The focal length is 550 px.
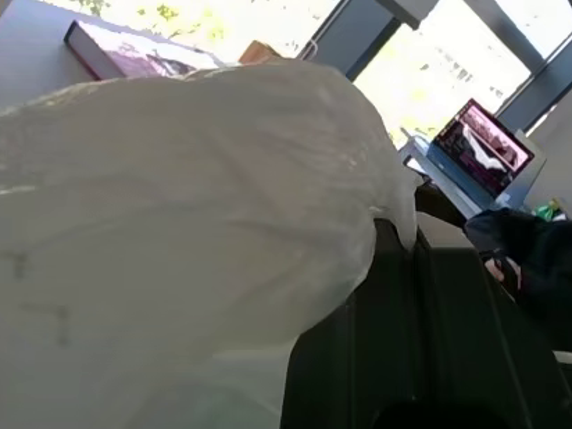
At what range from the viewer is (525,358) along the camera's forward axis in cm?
5.9

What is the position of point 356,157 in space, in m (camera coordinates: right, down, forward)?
(0.012, -0.010, 0.094)

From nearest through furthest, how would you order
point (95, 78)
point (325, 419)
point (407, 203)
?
point (325, 419) < point (407, 203) < point (95, 78)

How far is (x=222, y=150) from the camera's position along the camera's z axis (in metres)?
0.10

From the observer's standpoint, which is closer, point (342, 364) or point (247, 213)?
point (342, 364)

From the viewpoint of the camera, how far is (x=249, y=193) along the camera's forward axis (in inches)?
3.81

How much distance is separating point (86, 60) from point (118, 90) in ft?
1.88

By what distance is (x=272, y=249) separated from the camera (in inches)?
3.53

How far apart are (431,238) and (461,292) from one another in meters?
0.01

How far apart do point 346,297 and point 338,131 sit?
0.03 m

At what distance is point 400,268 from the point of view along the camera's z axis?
0.08 meters

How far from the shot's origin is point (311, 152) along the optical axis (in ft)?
0.32

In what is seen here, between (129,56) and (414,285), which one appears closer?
(414,285)

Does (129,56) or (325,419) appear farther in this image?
(129,56)

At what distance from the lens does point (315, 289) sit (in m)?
0.08

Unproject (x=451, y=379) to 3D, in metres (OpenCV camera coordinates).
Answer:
(0.018, 0.018, 0.057)

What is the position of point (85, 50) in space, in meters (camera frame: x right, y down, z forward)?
(-0.227, -0.187, 0.641)

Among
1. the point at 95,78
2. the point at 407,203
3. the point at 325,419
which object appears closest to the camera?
the point at 325,419

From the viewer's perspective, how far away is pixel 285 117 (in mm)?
102

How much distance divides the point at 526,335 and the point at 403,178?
0.116 ft

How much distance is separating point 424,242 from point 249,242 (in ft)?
0.10

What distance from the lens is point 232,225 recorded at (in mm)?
97

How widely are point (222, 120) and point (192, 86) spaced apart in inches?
0.49
